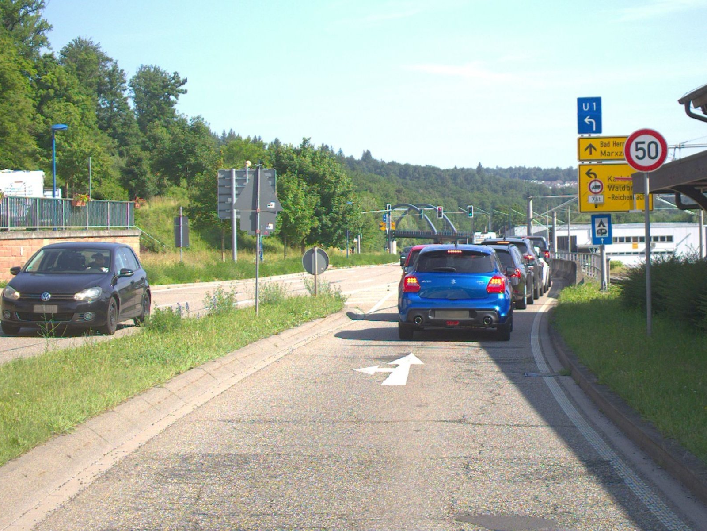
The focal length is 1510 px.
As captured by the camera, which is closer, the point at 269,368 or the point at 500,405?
the point at 500,405

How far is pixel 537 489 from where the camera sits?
29.7 feet

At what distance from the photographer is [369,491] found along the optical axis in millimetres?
8773

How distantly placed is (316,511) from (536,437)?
3576 millimetres

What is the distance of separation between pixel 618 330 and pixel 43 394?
11875 mm

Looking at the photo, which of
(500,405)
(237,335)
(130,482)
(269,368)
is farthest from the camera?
(237,335)

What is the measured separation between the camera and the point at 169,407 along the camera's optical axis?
12711mm

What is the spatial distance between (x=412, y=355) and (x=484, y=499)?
10.7m

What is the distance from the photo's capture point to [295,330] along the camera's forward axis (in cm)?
2229

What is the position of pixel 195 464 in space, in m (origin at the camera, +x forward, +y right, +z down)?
(9.82, -1.03, 1.28)

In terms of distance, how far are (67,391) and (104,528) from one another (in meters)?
4.46

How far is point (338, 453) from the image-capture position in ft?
34.1

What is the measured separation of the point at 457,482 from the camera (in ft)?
30.3

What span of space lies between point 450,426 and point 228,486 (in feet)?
10.9

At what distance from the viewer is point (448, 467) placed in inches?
388

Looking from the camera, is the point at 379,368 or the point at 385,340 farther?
the point at 385,340

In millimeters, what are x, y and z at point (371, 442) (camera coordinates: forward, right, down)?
(11079, 134, 1283)

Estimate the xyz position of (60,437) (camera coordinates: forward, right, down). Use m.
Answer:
(10.03, -1.93, 1.12)

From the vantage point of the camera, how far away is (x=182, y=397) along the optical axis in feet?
44.6

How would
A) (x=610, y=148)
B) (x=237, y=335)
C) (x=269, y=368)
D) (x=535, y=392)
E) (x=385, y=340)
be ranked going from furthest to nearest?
(x=610, y=148), (x=385, y=340), (x=237, y=335), (x=269, y=368), (x=535, y=392)

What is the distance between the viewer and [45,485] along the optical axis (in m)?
8.78

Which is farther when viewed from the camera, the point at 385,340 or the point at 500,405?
the point at 385,340

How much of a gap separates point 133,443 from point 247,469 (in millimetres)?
1345
